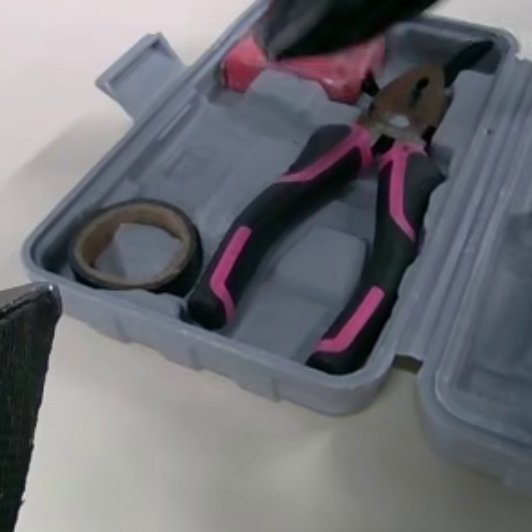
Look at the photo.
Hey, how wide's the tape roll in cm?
4.3 cm.
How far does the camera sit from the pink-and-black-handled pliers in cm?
27.3 cm.
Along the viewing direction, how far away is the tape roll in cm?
24.0 cm.
